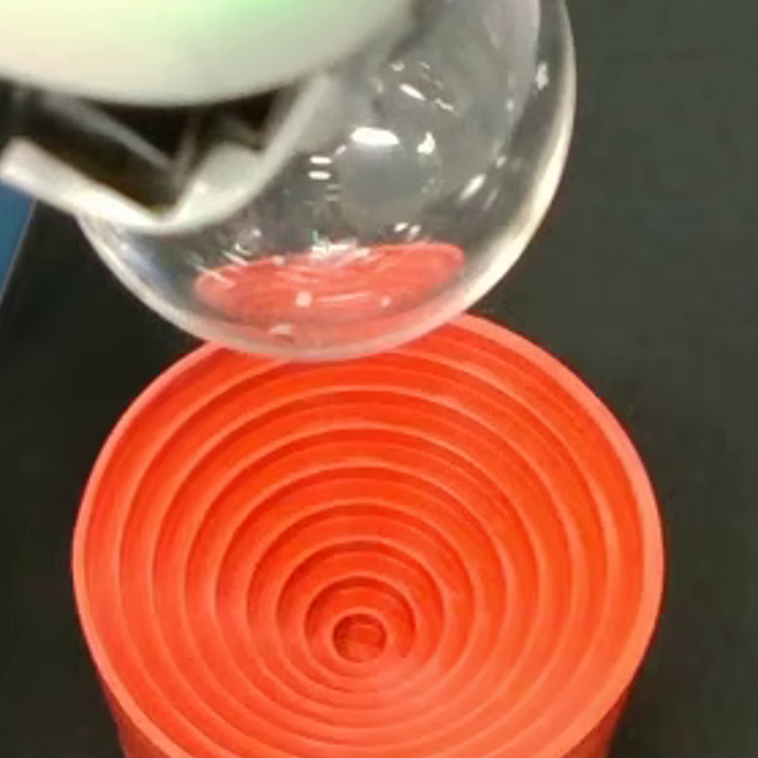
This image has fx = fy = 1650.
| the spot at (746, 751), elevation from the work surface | 0 mm. |
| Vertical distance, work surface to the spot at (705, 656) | 0 mm. |
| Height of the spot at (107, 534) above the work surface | 45 mm. |
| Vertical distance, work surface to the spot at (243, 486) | 37 mm. |
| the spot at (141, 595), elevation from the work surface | 42 mm. |
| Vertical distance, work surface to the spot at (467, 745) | 39 mm. |
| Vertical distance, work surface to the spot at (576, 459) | 45 mm. |
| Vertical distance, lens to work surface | 288 mm. |
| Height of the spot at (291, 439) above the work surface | 41 mm. |
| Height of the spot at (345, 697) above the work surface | 27 mm. |
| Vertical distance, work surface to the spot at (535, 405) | 46 mm. |
